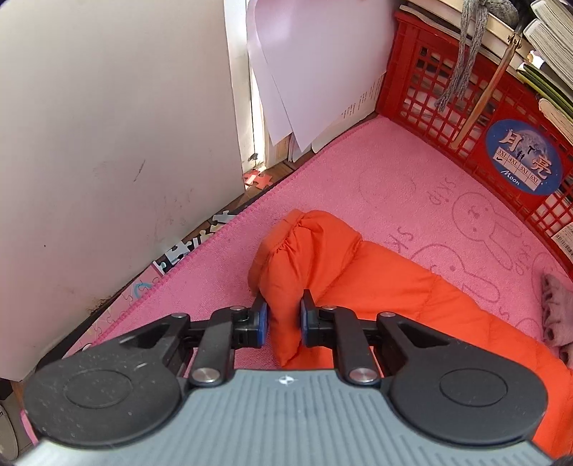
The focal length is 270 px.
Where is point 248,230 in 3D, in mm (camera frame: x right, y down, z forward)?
(-30, -1, 202)

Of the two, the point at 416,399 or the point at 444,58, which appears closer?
the point at 416,399

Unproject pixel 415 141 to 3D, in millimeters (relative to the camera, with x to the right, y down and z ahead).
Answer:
(150, -105, 273)

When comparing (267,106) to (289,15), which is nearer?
(289,15)

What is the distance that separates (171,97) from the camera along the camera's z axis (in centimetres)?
11.4

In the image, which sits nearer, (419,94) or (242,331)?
(242,331)

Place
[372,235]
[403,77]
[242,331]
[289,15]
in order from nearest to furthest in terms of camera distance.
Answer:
[242,331], [289,15], [372,235], [403,77]

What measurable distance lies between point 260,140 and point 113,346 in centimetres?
19.3

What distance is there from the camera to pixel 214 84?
128 mm

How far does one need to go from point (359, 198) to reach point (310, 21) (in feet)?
0.489

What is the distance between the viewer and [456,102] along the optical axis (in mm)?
219

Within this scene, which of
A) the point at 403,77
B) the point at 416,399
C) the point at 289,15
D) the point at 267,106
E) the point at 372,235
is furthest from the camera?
the point at 403,77

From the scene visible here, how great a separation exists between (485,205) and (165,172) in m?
0.299

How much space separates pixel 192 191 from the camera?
175 mm

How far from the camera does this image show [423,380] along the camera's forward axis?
53 millimetres

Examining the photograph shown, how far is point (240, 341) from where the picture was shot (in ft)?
0.315

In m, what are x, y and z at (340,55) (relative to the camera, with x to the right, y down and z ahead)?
(0.044, -0.148, 0.185)

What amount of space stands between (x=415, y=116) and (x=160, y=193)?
0.284 metres

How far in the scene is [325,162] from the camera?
244mm

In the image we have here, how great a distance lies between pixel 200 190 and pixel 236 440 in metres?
0.167

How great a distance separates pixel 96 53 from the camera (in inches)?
2.67

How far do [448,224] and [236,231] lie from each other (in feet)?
0.617

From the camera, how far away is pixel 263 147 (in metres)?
0.224
